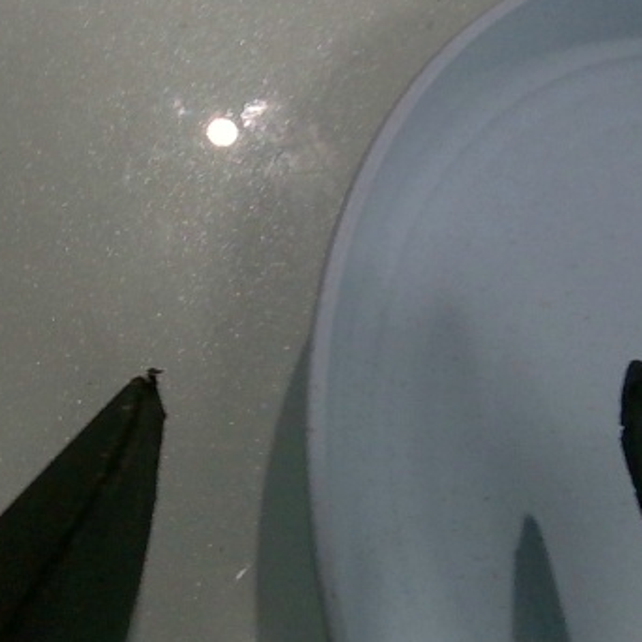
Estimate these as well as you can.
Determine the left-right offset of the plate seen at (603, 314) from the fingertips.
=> right by 1.9 inches
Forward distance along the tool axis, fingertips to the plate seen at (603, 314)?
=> 1.4 inches
